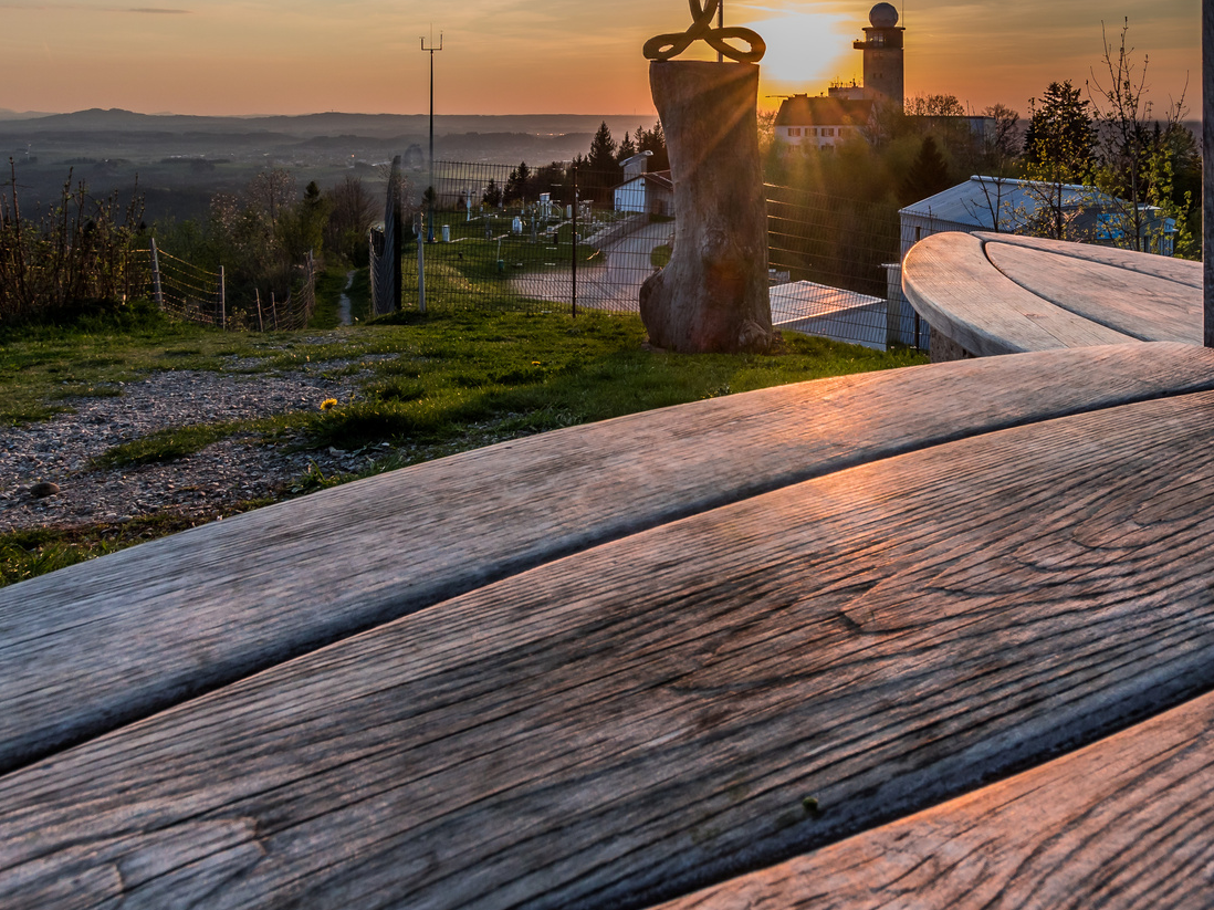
Query: distance from camera to the wooden bench at (1046, 294)? Roughly is fine. Tell me briefly.
Result: Close to 4.0 m.
Query: Distance between the wooden bench at (1046, 294) and the surface at (1060, 727) please
Roughly is fine. Tell me briefly.
Result: Just about 2.6 m.
Query: Check whether the distance from the camera to the surface at (836, 760) exceeds 3 m. (Y/N)
Result: N
Query: What's the range from the camera to the surface at (1060, 727)? Roughly is fine. Tell me briefly.
Result: Somewhere near 1.6 m.
